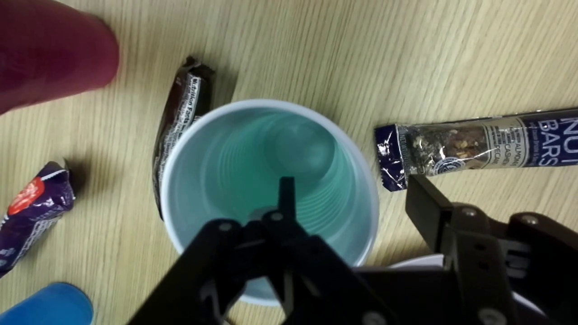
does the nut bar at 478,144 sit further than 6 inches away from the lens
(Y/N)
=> Y
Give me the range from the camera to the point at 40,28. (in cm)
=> Somewhere near 16.9 centimetres.
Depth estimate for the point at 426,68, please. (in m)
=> 0.231 metres or so.
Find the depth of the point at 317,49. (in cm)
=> The camera is 23.7 centimetres from the point at 317,49.
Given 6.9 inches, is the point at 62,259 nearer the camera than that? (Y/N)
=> N
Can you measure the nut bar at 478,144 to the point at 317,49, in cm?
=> Just about 12.8 centimetres.
